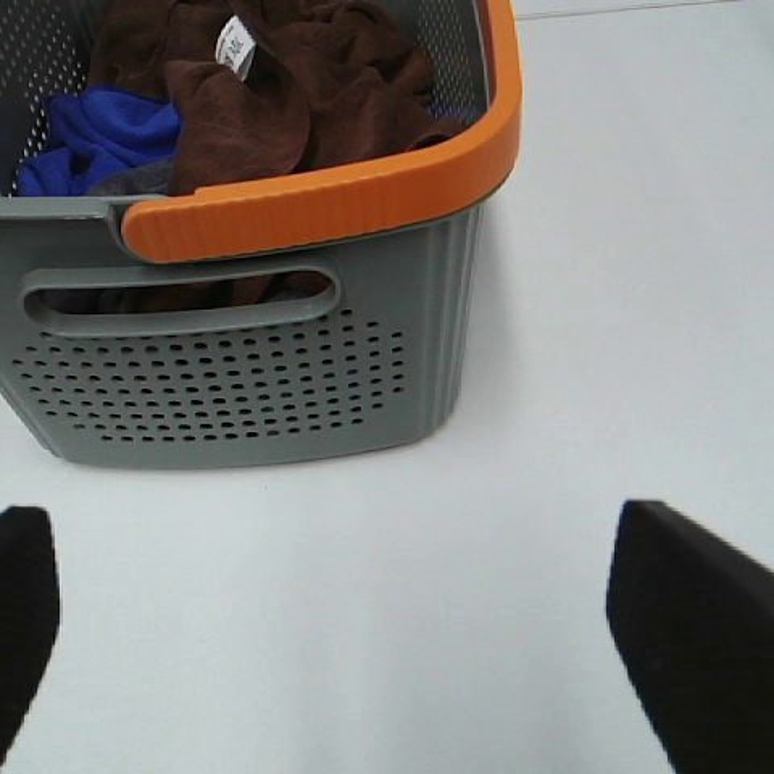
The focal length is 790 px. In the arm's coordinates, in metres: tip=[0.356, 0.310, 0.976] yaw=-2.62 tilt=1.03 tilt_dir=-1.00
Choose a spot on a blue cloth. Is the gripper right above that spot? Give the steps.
Blue cloth: at (95, 136)
Where the gripper would land: below the picture
Offset right in the picture ≈ -0.146 m
Offset up in the picture ≈ 0.334 m
Picture right, in the arm's axes = (cos(yaw), sin(yaw)) = (cos(-2.62), sin(-2.62)) = (-0.867, -0.498)
Picture up, in the arm's axes = (-sin(yaw), cos(yaw)) = (0.498, -0.867)
Move = offset right × picture right + offset up × picture up = -0.146 × (-0.867, -0.498) + 0.334 × (0.498, -0.867) = (0.293, -0.217) m
Goal = tip + move = (0.356, 0.310) + (0.293, -0.217) = (0.649, 0.093) m
Length of the move = √(0.293² + (-0.217)²) = 0.365 m
Lined up (within 0.02 m)? 0.365 ≥ 0.02, so no
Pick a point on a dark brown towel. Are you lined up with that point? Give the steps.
Dark brown towel: at (289, 89)
Where the gripper would land: below the picture
Offset right in the picture ≈ -0.033 m
Offset up in the picture ≈ 0.348 m
Picture right, in the arm's axes = (cos(yaw), sin(yaw)) = (cos(-2.62), sin(-2.62)) = (-0.867, -0.498)
Picture up, in the arm's axes = (-sin(yaw), cos(yaw)) = (0.498, -0.867)
Move = offset right × picture right + offset up × picture up = -0.033 × (-0.867, -0.498) + 0.348 × (0.498, -0.867) = (0.202, -0.285) m
Goal = tip + move = (0.356, 0.310) + (0.202, -0.285) = (0.558, 0.025) m
Length of the move = √(0.202² + (-0.285)²) = 0.349 m
Lined up (within 0.02 m)? 0.349 ≥ 0.02, so no
